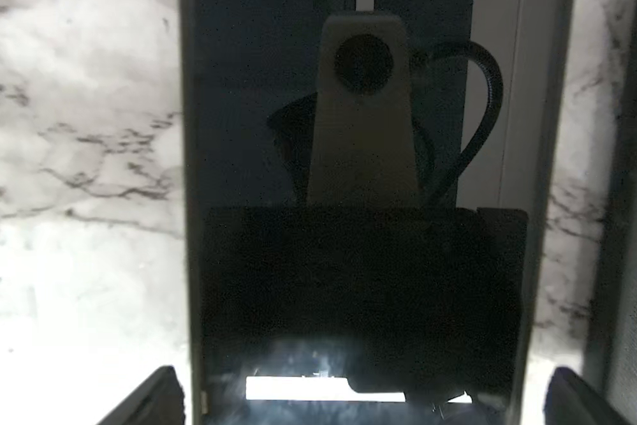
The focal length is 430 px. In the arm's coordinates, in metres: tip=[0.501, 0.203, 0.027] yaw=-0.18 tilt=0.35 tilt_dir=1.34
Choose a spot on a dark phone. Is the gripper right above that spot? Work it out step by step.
Dark phone: pixel (368, 81)
Spot straight below the gripper: (361, 372)
Offset right in the image ≈ 0.002 m
Offset up in the image ≈ 0.064 m
Image right, in the arm's axes = (cos(yaw), sin(yaw)) = (cos(-0.18), sin(-0.18)) = (0.984, -0.179)
Image up, in the arm's axes = (-sin(yaw), cos(yaw)) = (0.179, 0.984)
Move = offset right × image right + offset up × image up = 0.002 × (0.984, -0.179) + 0.064 × (0.179, 0.984) = (0.013, 0.063) m
New position = tip + move = (0.501, 0.203) + (0.013, 0.063) = (0.514, 0.266) m
Length of the move = √(0.013² + 0.063²) = 0.064 m
Lined up (within 0.02 m)? 0.064 ≥ 0.02, so no
